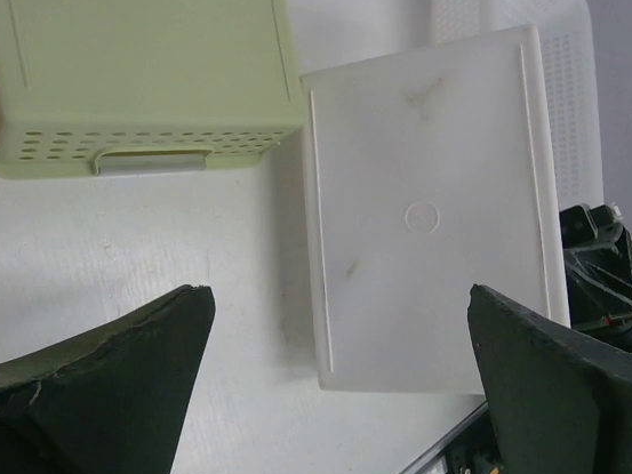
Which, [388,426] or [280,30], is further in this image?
[388,426]

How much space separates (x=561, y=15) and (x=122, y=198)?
67.5 centimetres

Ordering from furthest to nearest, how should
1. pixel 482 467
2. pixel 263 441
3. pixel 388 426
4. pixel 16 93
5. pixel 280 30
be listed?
1. pixel 482 467
2. pixel 388 426
3. pixel 263 441
4. pixel 280 30
5. pixel 16 93

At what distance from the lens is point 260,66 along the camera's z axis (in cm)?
31.9

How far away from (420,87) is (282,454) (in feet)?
1.083

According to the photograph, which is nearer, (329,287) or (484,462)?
(329,287)

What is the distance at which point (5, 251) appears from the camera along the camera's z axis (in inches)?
11.38

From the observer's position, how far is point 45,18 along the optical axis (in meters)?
0.241

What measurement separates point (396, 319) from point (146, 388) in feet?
0.845

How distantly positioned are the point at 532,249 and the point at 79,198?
0.318 meters

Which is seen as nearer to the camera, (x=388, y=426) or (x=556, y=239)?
(x=556, y=239)

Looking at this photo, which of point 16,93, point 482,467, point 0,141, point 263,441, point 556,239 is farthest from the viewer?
point 482,467

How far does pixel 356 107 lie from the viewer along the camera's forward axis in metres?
0.359

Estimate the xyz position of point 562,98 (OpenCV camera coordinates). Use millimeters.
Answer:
(369, -207, 649)

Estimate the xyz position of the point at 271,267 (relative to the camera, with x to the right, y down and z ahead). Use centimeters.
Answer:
(-4.0, 2.8, 40.6)

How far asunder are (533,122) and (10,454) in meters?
0.333

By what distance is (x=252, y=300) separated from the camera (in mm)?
391

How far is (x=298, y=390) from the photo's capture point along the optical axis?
0.411m

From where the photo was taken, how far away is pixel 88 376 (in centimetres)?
8.2

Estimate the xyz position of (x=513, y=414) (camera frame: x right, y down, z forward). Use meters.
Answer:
(0.048, 0.043, 0.105)

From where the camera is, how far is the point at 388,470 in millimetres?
470

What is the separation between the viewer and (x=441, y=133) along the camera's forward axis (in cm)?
33.3

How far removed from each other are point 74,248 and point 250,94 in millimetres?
161
